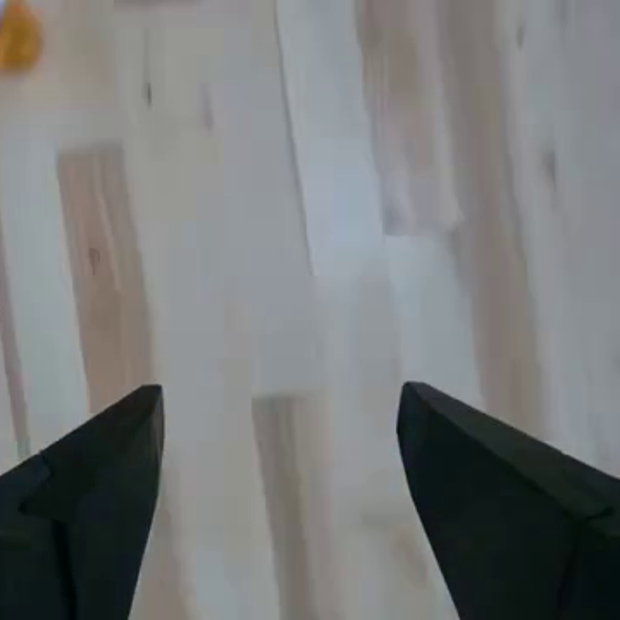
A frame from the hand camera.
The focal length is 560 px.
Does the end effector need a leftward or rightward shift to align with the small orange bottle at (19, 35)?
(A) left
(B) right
(A)
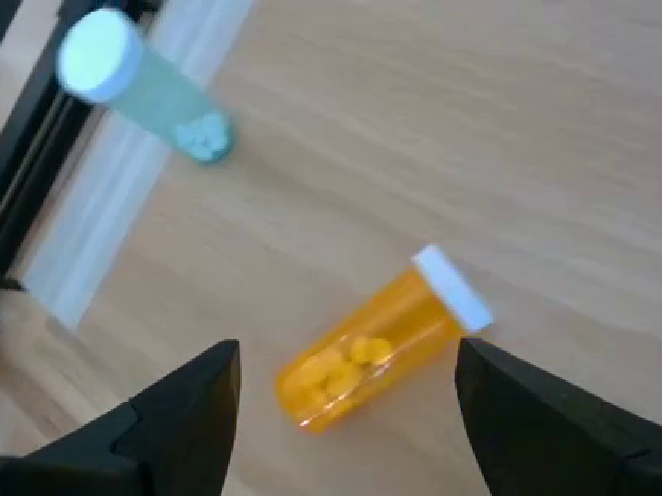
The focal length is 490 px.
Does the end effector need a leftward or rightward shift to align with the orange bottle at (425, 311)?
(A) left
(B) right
(B)
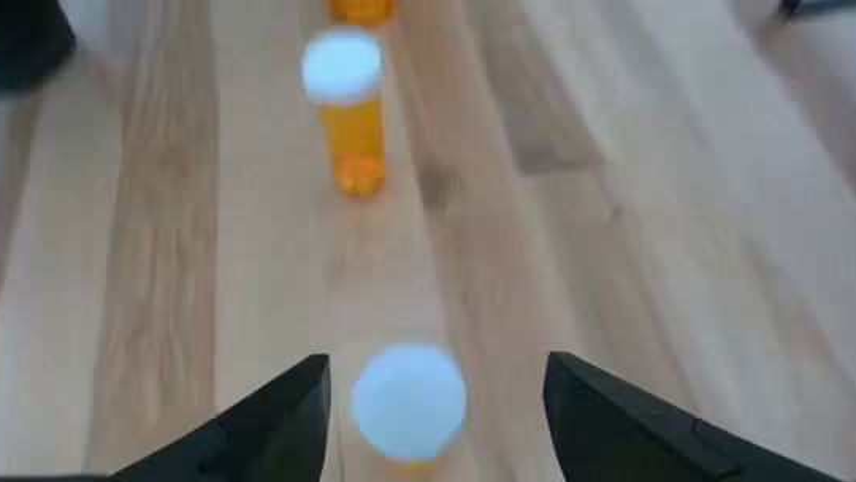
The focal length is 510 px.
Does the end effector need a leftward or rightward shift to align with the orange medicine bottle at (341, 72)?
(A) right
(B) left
(B)
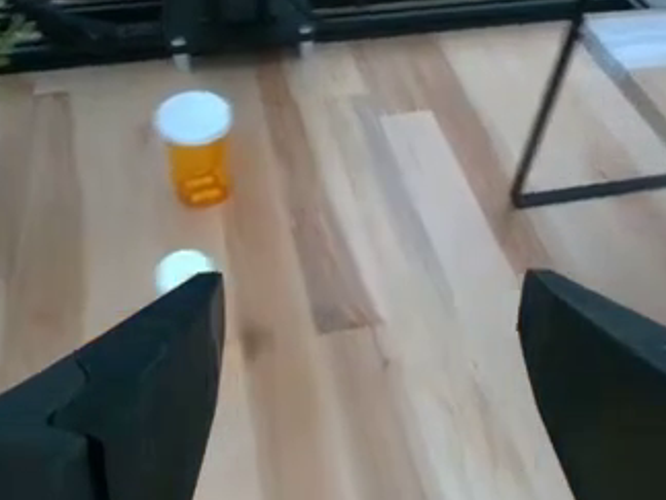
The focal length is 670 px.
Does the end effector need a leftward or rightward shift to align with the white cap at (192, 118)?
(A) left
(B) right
(A)
